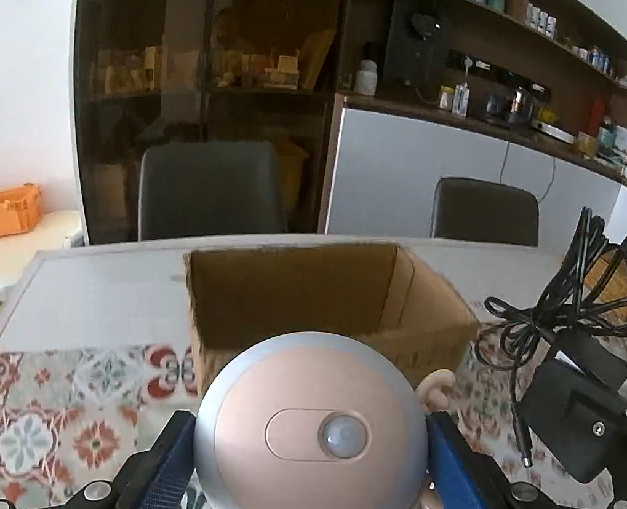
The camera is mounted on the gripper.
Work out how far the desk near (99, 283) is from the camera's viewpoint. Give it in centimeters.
I'd estimate 54.1 cm.
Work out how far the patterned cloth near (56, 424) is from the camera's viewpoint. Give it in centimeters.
That's 30.5 cm.
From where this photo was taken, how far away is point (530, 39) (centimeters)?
Depth: 138.0 cm.
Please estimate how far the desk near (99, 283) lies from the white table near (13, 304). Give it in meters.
Roughly 0.158 m.
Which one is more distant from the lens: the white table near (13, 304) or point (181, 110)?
It would be point (181, 110).
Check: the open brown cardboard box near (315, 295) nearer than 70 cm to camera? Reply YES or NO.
YES
